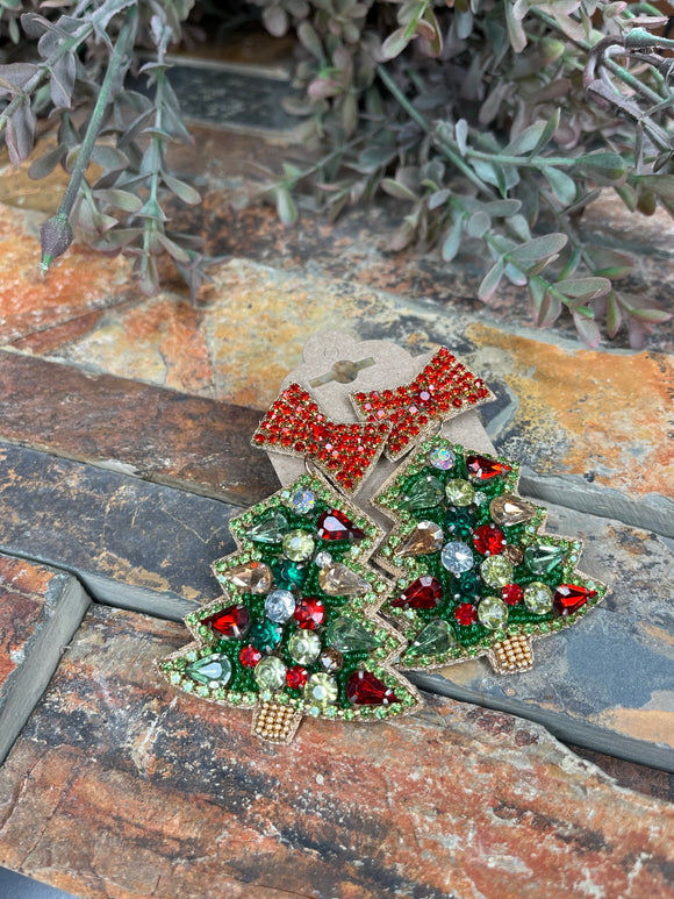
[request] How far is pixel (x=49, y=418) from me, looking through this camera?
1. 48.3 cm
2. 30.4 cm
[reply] 2
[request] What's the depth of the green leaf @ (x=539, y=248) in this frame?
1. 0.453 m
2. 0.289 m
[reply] 2
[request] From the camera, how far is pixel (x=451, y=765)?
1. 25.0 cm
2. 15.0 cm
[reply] 1
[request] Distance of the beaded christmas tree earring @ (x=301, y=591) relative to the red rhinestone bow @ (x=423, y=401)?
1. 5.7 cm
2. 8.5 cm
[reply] 1
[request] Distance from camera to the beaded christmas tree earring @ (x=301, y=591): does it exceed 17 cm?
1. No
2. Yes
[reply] 2
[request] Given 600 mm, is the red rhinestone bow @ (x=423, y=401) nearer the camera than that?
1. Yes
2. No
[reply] 1
